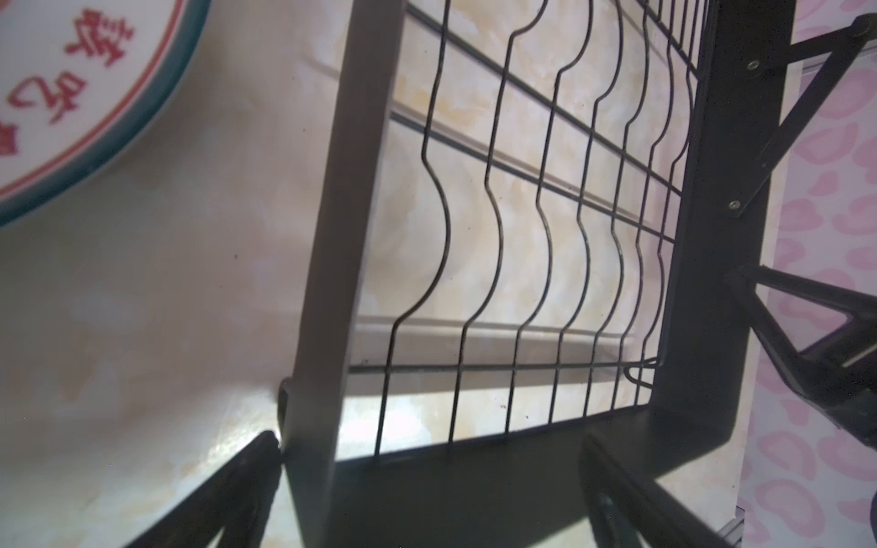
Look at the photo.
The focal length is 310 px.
Question: Which way is the plate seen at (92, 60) from the gripper, left or right? Use a full sentence.
Answer: With the gripper as reference, the plate sits to the left.

Question: how far ahead along the gripper direction is the plate
(Unit: mm) Use a full sentence.
Answer: For the fingertips to be even with the plate, the arm must advance 40 millimeters.

